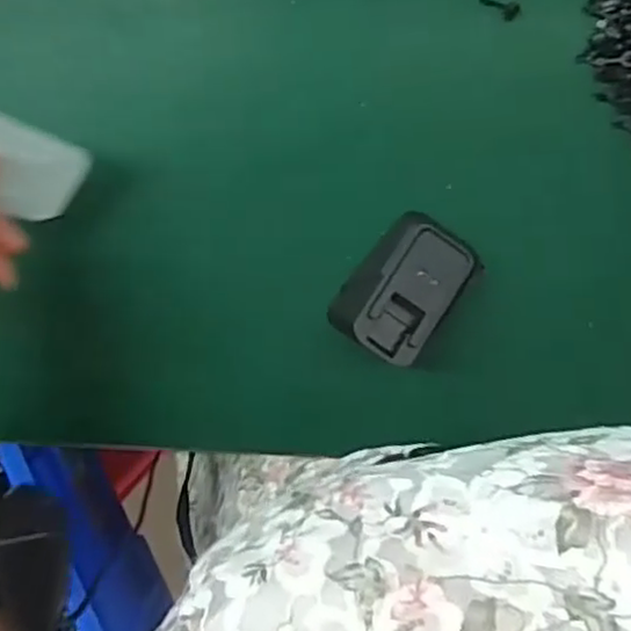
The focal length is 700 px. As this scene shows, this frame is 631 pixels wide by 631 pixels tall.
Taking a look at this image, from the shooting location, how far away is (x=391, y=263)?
12.69 inches

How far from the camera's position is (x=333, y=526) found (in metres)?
0.244

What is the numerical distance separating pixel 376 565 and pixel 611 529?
0.209 ft

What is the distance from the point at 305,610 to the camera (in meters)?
0.225

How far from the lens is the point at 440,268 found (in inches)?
12.78

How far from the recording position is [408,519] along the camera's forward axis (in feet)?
0.806

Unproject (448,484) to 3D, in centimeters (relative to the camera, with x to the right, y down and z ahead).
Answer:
(3.9, 5.0, 24.5)

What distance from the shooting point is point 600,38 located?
31.5 cm

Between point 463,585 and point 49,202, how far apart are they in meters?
0.219

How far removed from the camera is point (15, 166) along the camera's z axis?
282mm

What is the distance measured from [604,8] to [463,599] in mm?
245

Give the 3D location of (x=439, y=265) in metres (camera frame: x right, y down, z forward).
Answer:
(0.052, -0.025, 0.325)

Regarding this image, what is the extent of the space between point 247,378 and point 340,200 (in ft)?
0.383

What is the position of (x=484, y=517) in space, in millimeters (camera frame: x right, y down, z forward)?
(47, 57, 234)

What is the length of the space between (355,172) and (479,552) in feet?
0.677

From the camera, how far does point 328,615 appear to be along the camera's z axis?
0.734 ft

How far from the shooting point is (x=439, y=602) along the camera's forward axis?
0.219 meters
